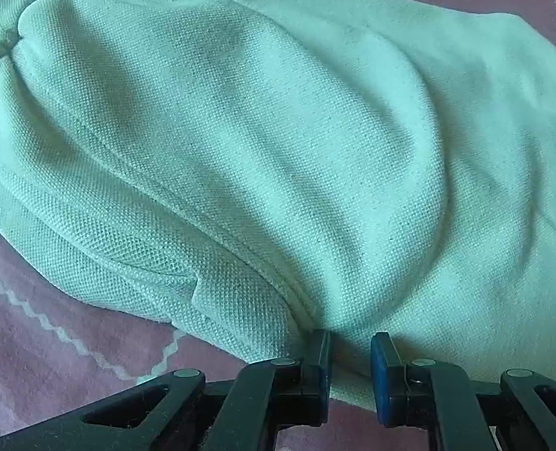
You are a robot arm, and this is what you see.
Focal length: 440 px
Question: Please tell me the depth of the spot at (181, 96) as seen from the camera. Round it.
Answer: Looking through the camera, the spot at (181, 96) is about 18 centimetres away.

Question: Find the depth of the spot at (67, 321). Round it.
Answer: Relative to the camera, the spot at (67, 321) sits at a depth of 15 centimetres.

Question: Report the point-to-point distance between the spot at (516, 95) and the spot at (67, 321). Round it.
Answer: The estimated distance from the spot at (67, 321) to the spot at (516, 95) is 26 centimetres.

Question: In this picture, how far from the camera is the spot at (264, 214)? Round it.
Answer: Along the camera's viewing axis, the spot at (264, 214) is 16 centimetres out.

